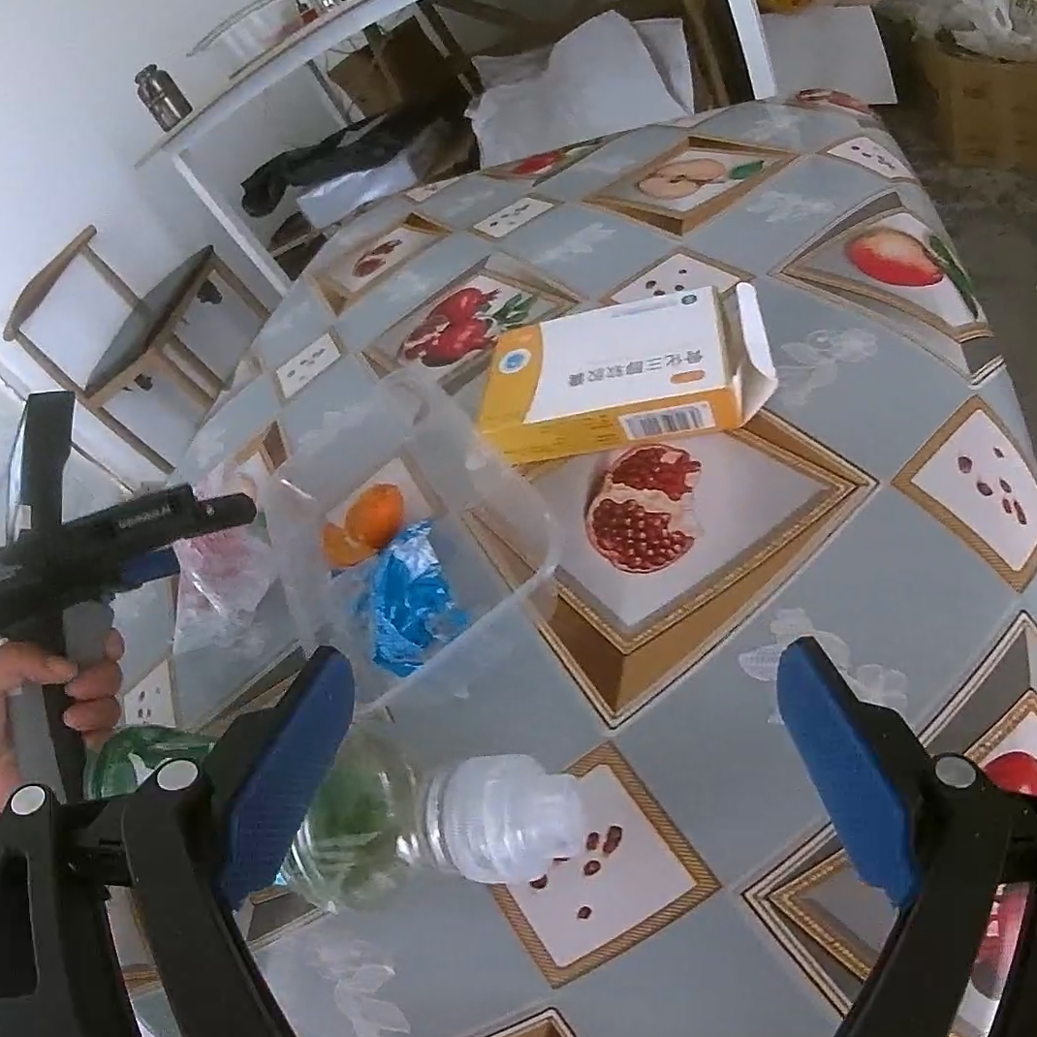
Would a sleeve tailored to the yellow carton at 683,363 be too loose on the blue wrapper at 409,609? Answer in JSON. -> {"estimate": "yes"}
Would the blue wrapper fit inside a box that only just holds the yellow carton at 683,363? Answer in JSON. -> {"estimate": "yes"}
